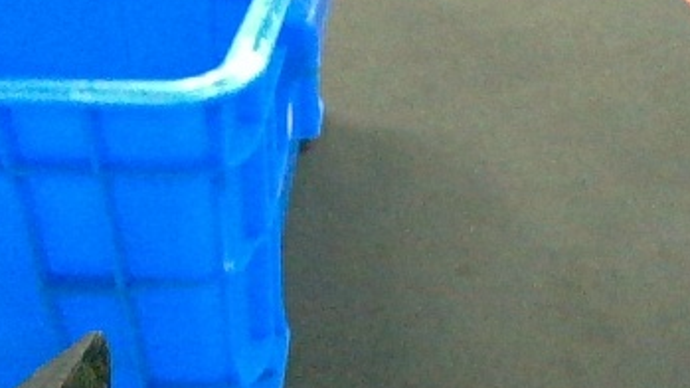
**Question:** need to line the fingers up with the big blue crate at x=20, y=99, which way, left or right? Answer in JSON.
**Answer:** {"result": "left"}

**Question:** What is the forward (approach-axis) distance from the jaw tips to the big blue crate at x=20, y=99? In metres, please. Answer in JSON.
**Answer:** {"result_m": 0.136}

